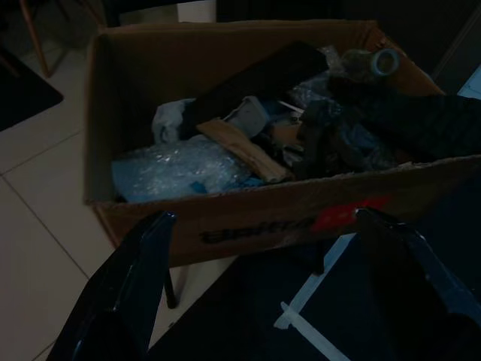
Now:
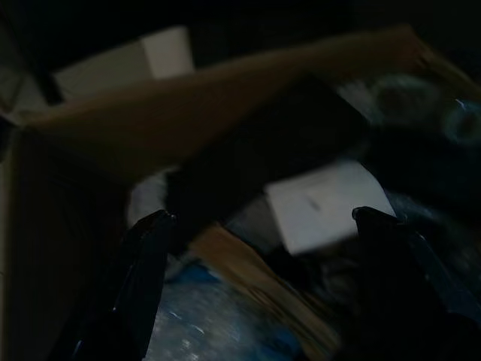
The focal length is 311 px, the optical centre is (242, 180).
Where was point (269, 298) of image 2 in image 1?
[244, 152]
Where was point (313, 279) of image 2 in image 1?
[276, 152]
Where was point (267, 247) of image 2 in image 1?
[250, 135]
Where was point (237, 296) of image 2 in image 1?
[223, 151]
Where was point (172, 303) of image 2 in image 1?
[180, 150]
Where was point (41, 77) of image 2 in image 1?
[111, 15]
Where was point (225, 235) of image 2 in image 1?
[222, 122]
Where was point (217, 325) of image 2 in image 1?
[208, 163]
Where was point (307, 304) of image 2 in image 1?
[268, 157]
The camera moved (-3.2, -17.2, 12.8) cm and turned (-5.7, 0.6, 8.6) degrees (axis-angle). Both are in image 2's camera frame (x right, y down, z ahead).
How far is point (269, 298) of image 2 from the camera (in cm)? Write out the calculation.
Same point in image 1: (244, 152)
Lens distortion: small
With the camera's turn undone = (244, 152) rotated by (5.7, -0.6, -8.6) degrees = (234, 121)
Disparity in y = 121 − 298 = -177 px
Pixels from centre = 121 − 180 = -59 px
Depth = (focal length × move down − pixels from centre × move ahead) / disparity = (311 × (-17.2) − (-59) × 12.8) / (-177) = (-5349.2 − (-755.2)) / (-177) = -4594 / (-177) = 26.0 cm
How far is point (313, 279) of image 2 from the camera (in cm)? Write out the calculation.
Same point in image 1: (276, 152)
Lens distortion: small
With the camera's turn undone = (276, 152) rotated by (5.7, -0.6, -8.6) degrees = (266, 116)
Disparity in y = 116 − 279 = -163 px
Pixels from centre = 116 − 180 = -64 px
Depth = (focal length × move down − pixels from centre × move ahead) / disparity = (311 × (-17.2) − (-64) × 12.8) / (-163) = (-5349.2 − (-819.2)) / (-163) = -4530 / (-163) = 27.8 cm
